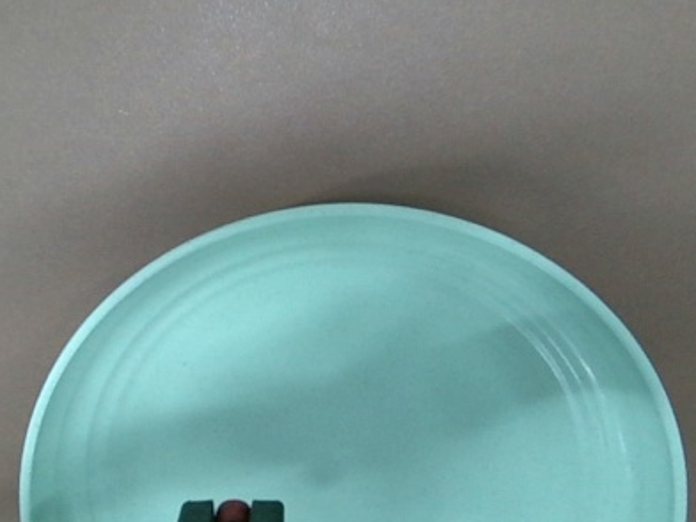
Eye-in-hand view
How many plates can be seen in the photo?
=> There is one plate in the photo.
If you stretched a string from the point at (x=435, y=377) straight to the green plate seen at (x=142, y=379), how long would it be? I need it in meters. Leave out the unit.
=> 0.090
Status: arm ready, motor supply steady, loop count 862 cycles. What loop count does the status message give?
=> 862 cycles
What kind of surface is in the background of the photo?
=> It is a plain, smooth, brownish-grey surface.
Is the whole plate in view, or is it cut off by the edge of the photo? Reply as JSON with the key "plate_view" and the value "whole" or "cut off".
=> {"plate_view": "cut off"}
